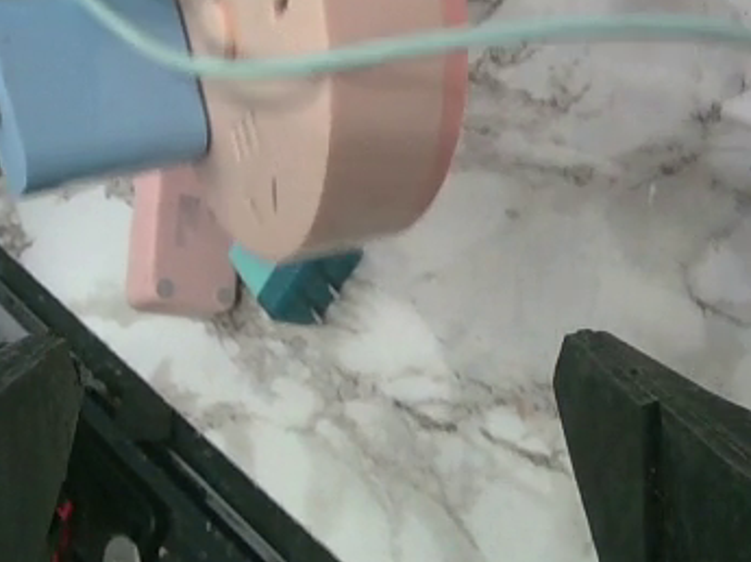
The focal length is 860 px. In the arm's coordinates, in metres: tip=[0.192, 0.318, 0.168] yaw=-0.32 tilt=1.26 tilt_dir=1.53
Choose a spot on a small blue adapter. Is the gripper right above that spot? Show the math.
Small blue adapter: pixel (294, 292)
Where the gripper would land: (663, 407)
Gap right in the picture: about -0.136 m
Gap up in the picture: about 0.054 m
Picture right, in the arm's axes = (cos(yaw), sin(yaw)) = (cos(-0.32), sin(-0.32)) = (0.949, -0.315)
Picture up, in the arm's axes = (-sin(yaw), cos(yaw)) = (0.315, 0.949)
Move = gap right * picture right + gap up * picture up = -0.136 * (0.949, -0.315) + 0.054 * (0.315, 0.949) = (-0.112, 0.094) m
Target = tip + move = (0.192, 0.318) + (-0.112, 0.094) = (0.080, 0.412) m
Length of the move = sqrt((-0.112)^2 + 0.094^2) = 0.146 m
Lined up (within 0.02 m)? 0.146 >= 0.02, so no
